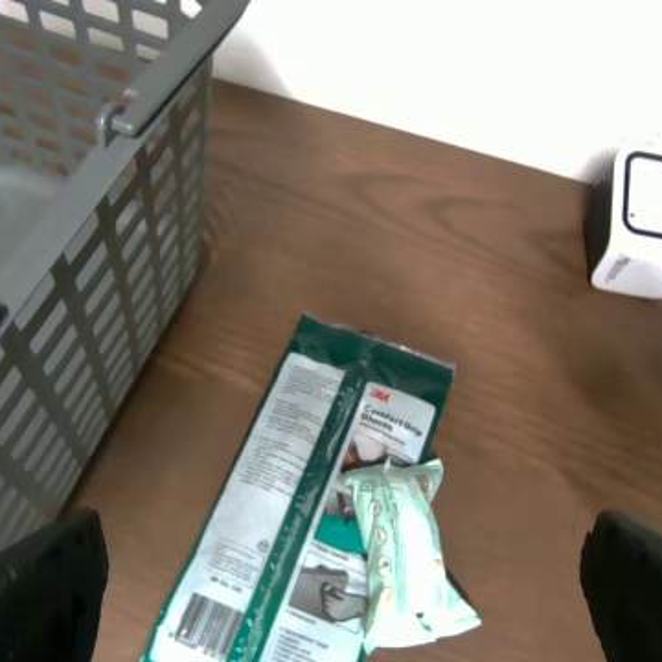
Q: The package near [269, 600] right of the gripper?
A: No.
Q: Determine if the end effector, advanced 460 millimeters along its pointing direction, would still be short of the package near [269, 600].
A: No.
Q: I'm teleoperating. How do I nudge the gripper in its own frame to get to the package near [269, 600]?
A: Left: 48 millimeters, down: 268 millimeters, forward: 210 millimeters.
